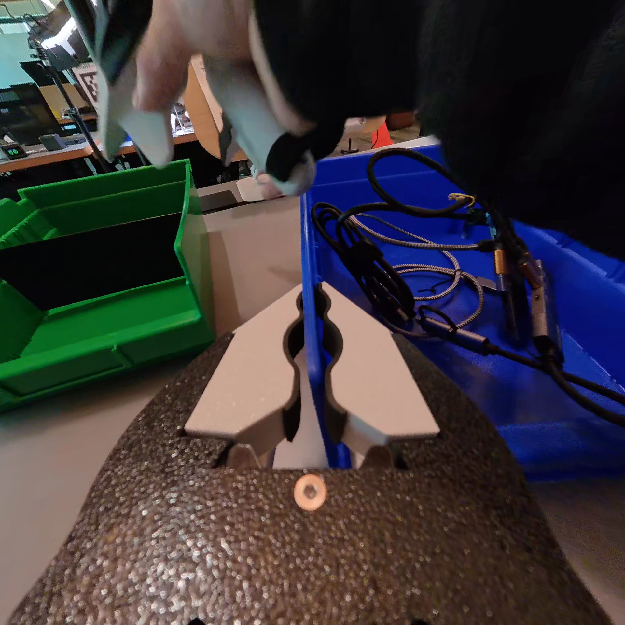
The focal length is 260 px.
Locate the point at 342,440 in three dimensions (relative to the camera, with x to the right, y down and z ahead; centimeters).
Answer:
(0.9, 3.7, 7.6)

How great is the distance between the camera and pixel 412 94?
9.9 cm

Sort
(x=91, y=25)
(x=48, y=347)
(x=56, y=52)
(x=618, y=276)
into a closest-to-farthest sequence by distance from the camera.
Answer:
(x=618, y=276), (x=48, y=347), (x=91, y=25), (x=56, y=52)

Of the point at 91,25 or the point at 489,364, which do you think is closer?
the point at 489,364

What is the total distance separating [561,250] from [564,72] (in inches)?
7.75

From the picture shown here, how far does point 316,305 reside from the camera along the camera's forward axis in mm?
128

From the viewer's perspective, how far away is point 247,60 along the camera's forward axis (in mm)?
122

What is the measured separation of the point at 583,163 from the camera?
0.067 metres

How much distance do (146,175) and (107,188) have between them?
0.054 meters

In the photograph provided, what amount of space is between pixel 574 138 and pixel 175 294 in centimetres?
32.8

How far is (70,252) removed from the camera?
0.879ft

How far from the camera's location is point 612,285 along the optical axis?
6.84 inches

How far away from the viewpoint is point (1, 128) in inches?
54.70

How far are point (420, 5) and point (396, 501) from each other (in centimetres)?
12.9

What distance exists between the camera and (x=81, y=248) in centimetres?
26.9

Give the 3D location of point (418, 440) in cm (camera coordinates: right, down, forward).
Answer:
(2.5, 3.1, 6.3)

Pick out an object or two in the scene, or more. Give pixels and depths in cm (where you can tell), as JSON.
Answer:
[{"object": "coiled black cable", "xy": [373, 271]}, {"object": "blue bin", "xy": [341, 185], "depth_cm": 29.9}, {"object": "green bin", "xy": [101, 325], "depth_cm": 27.7}, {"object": "slim grey hub", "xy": [545, 315], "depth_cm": 17.2}, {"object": "braided grey cable", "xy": [441, 270]}]

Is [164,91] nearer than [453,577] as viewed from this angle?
No
